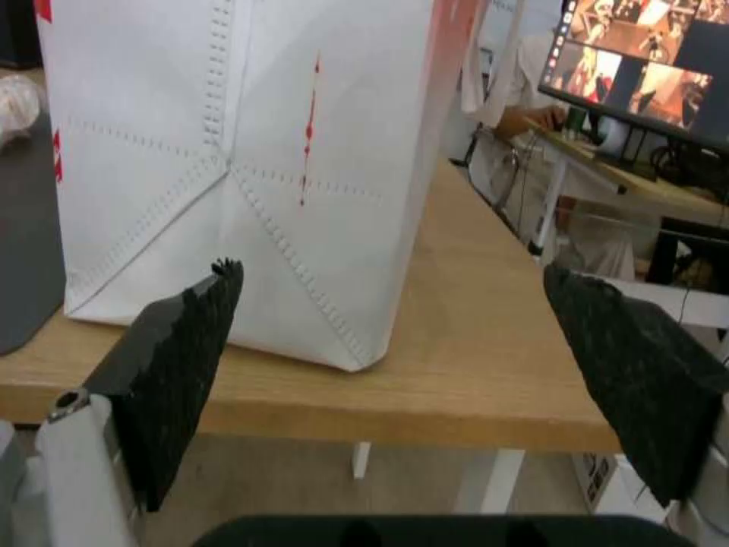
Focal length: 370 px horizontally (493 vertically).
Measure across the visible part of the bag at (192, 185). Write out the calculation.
Real size ≈ 21.8 cm
Edges: (58, 185), (427, 185)
Size in pixels = 427 − 58 = 369 px
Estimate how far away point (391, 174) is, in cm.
20.7
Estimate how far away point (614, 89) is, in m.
1.037
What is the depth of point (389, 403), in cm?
24.4
